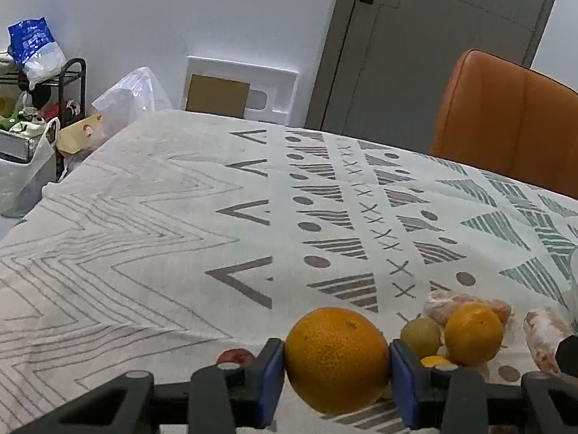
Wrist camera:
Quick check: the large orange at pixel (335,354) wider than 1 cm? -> yes
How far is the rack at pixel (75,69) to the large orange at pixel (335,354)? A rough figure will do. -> 188 cm
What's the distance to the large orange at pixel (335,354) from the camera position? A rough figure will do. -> 12 cm
